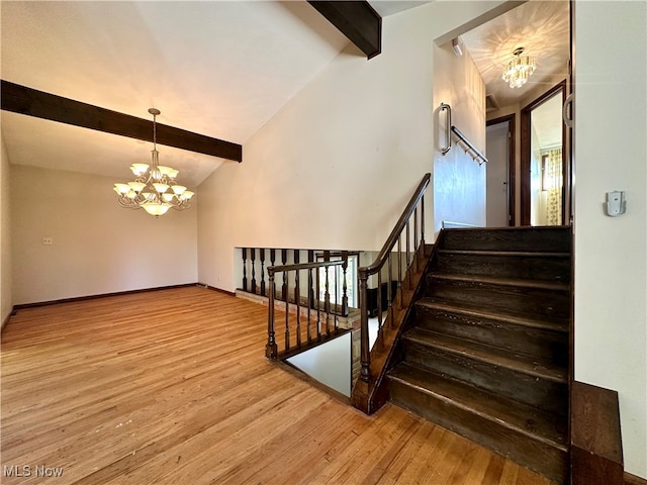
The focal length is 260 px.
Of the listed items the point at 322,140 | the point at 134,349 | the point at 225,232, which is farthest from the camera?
the point at 225,232

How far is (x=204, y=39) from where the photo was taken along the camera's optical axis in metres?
2.78

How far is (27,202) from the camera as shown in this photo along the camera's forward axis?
14.8 feet

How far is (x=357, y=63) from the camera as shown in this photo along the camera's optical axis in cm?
313

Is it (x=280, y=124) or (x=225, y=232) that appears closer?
(x=280, y=124)

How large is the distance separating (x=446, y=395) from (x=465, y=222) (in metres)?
2.36

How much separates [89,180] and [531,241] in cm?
709

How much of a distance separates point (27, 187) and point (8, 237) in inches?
42.5

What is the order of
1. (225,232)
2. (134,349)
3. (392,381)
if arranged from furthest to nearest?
1. (225,232)
2. (134,349)
3. (392,381)

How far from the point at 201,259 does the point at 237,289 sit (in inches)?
71.8

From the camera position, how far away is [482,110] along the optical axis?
4.08m

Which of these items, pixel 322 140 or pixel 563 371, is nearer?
pixel 563 371

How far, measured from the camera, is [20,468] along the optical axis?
4.41 ft

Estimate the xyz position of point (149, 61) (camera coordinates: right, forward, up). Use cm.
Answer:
(-192, 288, 200)

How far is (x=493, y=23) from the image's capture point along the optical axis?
9.41 ft

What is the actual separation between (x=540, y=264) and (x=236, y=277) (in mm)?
4869

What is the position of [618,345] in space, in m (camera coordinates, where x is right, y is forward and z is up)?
(1.41, 1.25, -0.49)

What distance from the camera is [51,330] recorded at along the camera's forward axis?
3.40 m

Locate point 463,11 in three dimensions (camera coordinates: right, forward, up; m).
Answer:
(1.27, 2.36, 2.09)

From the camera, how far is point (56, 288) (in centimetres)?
477

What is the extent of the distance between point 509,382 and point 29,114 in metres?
5.26

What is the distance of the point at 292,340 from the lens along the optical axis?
3.05 meters

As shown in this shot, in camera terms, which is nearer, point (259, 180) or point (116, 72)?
point (116, 72)
